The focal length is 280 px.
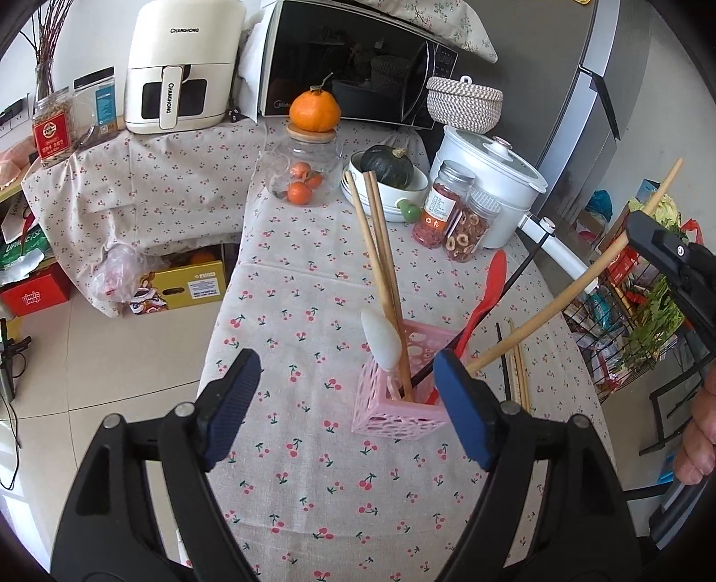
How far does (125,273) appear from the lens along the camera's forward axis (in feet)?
1.306

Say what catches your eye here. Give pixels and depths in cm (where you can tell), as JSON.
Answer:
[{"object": "squash", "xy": [384, 178]}, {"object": "white spoon", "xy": [381, 342], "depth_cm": 16.6}, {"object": "white pot", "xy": [487, 178], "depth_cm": 38.7}, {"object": "pink perforated utensil holder", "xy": [394, 403], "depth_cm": 16.4}, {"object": "red spoon", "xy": [494, 281], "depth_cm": 17.9}]

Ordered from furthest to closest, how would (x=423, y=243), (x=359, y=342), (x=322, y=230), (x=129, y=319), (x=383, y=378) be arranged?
(x=129, y=319)
(x=423, y=243)
(x=322, y=230)
(x=359, y=342)
(x=383, y=378)

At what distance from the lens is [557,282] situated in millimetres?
1016

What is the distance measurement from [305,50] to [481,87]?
32.9 centimetres

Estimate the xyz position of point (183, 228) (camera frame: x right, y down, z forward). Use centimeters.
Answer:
(-34.1, -11.2, 49.7)

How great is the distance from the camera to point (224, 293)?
0.630 m

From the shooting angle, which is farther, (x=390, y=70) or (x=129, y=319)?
(x=129, y=319)

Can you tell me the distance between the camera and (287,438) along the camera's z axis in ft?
0.706

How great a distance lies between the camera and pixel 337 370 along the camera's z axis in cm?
27.6

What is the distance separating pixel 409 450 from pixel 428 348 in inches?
4.19

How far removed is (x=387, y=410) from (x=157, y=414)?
1.733 feet

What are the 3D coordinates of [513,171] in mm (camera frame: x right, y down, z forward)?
(269, -178, 358)

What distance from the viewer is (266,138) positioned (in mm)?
494

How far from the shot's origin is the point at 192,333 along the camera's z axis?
0.573 metres

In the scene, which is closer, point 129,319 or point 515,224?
point 515,224

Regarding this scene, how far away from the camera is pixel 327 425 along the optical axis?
9.18 inches

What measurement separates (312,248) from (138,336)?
50.6cm
